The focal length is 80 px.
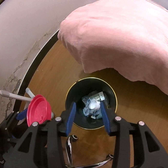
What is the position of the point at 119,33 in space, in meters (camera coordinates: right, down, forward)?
(0.113, -0.162, 0.199)

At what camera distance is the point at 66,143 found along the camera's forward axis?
446 mm

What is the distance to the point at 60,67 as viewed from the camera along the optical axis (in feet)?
2.46

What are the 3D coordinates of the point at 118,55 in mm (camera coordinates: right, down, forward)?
(117, -96, 240)

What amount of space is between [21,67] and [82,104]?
806 mm

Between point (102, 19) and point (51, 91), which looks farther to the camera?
point (51, 91)

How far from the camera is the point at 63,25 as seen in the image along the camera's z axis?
0.32 meters

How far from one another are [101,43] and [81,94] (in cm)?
35.1

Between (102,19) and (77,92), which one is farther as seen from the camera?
(77,92)

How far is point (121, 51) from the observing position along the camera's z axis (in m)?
0.21

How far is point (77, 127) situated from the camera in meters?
0.56

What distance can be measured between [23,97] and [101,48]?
0.70 meters

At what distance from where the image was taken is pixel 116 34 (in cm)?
20.3

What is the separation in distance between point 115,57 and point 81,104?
1.296 feet

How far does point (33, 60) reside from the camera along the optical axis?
0.80m

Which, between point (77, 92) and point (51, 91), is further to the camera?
point (51, 91)

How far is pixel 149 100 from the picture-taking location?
45.6cm
